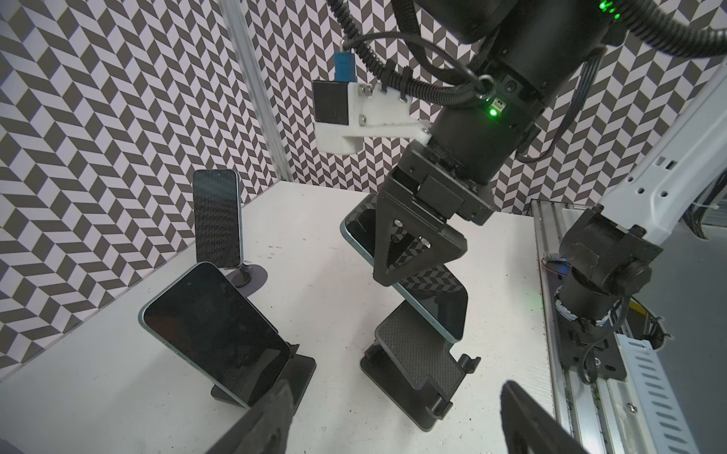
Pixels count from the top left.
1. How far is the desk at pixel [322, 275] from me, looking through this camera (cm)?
47 cm
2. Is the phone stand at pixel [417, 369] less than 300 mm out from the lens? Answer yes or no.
yes
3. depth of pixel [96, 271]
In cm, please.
44 cm
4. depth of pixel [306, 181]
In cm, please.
82 cm
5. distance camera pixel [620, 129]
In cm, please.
49 cm
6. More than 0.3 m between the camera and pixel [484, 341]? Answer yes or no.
yes
